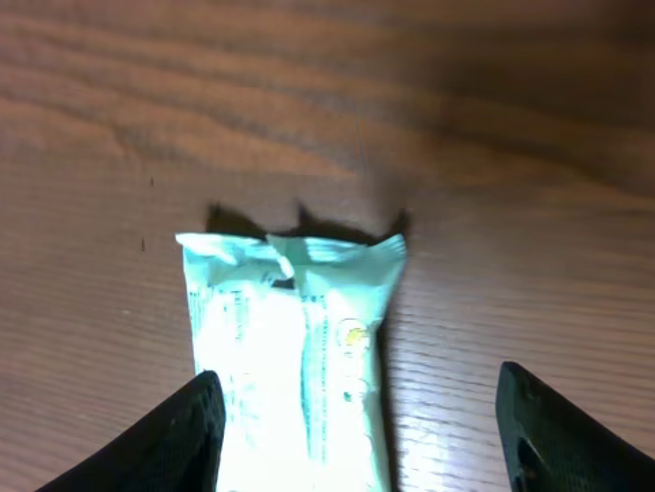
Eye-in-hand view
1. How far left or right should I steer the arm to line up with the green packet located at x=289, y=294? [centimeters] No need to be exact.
2 to the left
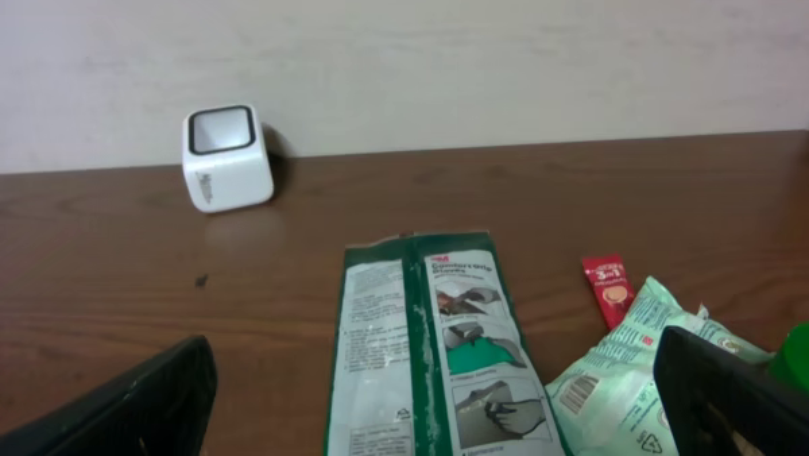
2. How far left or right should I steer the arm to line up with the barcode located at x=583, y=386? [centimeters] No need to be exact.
9 to the right
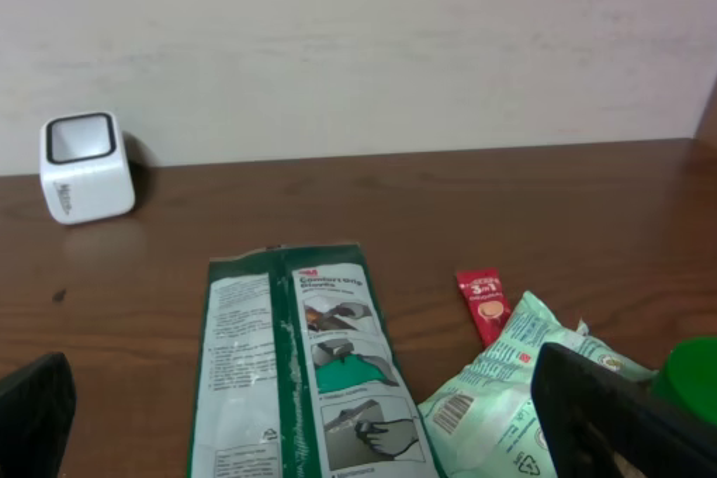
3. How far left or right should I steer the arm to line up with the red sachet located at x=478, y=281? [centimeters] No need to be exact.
14 to the right
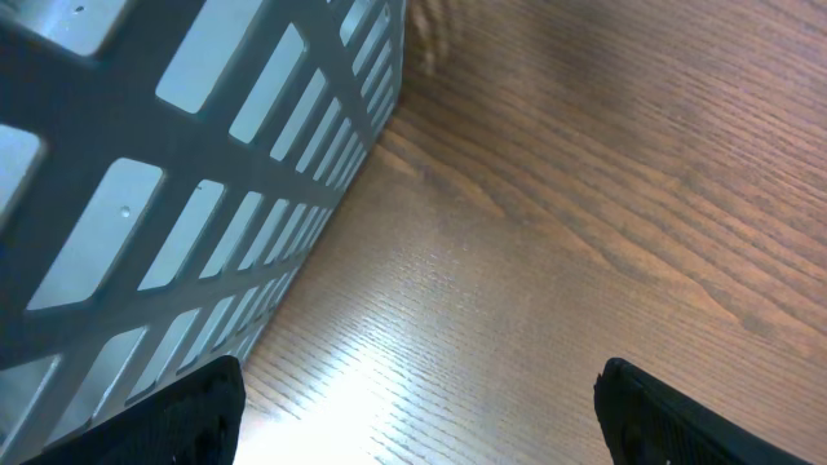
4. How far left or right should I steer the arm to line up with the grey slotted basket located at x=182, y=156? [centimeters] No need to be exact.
4 to the left
